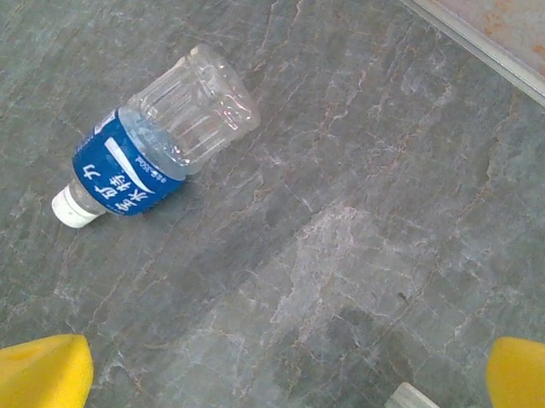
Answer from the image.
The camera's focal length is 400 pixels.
Q: distance camera the blue-label bottle at x=156, y=148
Roughly is fine.
A: About 26 centimetres.
Q: Point x=231, y=256 further away than point x=494, y=310?
A: Yep.
Q: How far is point x=110, y=118 from where the picture was taken? Roughly is fine.
A: About 26 centimetres.
